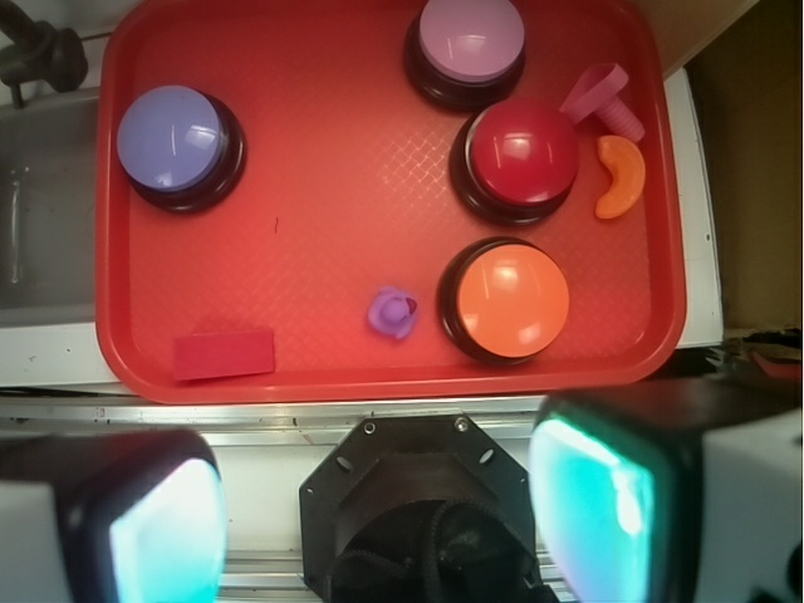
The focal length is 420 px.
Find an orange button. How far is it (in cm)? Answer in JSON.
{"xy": [511, 289], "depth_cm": 25.7}
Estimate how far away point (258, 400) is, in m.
0.273
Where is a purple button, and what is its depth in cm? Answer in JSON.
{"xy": [472, 38], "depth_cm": 27.0}
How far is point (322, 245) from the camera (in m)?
0.293
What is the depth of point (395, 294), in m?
0.283
